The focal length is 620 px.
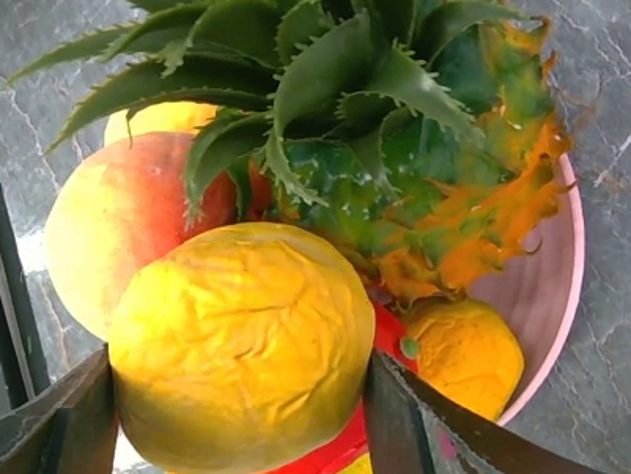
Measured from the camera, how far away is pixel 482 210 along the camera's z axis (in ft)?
0.583

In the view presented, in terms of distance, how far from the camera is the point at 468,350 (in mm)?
220

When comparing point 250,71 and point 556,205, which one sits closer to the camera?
point 250,71

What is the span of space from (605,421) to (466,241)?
0.128m

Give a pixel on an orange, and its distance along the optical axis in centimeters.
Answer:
[241, 347], 12.2 centimeters

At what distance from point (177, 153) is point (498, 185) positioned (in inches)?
3.57

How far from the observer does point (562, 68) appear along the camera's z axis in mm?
264

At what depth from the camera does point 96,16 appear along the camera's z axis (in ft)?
1.112

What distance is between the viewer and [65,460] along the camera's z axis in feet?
0.315

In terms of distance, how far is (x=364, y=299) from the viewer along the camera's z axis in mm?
143

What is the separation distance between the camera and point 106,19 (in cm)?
33.7

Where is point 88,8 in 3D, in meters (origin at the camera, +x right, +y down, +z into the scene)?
(-0.127, -0.128, 0.341)

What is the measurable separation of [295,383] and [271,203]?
7.8 centimetres

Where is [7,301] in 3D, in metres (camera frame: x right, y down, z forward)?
(-0.196, 0.040, 0.371)

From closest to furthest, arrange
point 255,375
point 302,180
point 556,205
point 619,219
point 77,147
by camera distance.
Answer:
1. point 255,375
2. point 302,180
3. point 556,205
4. point 619,219
5. point 77,147

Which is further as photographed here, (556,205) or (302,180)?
(556,205)

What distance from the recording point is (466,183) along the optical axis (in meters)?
0.168
